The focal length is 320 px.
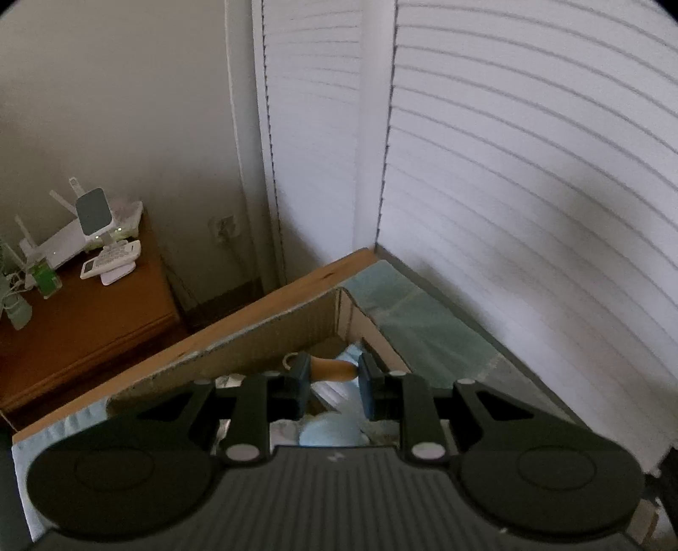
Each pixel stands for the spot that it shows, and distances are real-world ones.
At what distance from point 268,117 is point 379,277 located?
517mm

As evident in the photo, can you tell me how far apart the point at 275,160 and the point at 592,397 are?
769 mm

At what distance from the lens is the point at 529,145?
213 millimetres

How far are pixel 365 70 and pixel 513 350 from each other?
37.0cm

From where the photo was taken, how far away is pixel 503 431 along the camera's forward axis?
0.06m

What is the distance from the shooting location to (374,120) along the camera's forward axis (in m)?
0.34

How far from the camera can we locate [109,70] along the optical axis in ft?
1.38

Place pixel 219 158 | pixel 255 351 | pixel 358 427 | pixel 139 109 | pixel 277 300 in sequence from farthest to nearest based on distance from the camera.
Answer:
pixel 219 158
pixel 139 109
pixel 277 300
pixel 255 351
pixel 358 427

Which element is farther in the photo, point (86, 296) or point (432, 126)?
point (86, 296)

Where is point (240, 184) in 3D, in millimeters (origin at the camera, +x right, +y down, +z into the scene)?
(-267, -273, 811)

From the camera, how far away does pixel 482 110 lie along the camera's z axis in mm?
234

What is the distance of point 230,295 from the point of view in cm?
103.6

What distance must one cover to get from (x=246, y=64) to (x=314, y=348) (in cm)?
66.9

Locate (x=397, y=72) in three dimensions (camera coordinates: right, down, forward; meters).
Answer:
(0.066, -0.232, 0.287)

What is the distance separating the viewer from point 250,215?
881 mm

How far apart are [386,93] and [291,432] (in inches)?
13.84

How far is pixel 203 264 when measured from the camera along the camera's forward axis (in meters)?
0.90

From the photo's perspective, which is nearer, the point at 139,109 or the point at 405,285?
the point at 405,285

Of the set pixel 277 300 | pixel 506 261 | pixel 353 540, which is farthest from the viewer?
pixel 277 300

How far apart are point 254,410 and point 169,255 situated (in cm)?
86.0

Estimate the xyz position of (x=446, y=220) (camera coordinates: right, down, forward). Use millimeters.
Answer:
(122, -70, 333)

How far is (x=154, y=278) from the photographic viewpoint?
1.553 ft
